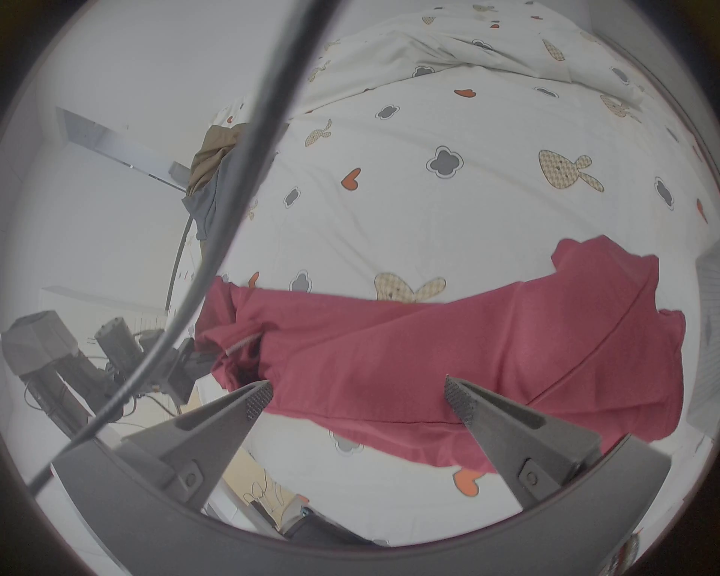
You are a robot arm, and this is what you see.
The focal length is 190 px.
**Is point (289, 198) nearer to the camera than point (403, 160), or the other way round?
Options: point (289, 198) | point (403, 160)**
point (403, 160)

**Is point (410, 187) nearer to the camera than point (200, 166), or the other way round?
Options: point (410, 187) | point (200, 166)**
point (410, 187)

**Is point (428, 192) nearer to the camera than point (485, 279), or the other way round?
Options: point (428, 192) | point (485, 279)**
point (485, 279)

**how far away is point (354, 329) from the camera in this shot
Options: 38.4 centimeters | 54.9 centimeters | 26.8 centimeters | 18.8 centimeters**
18.8 centimeters

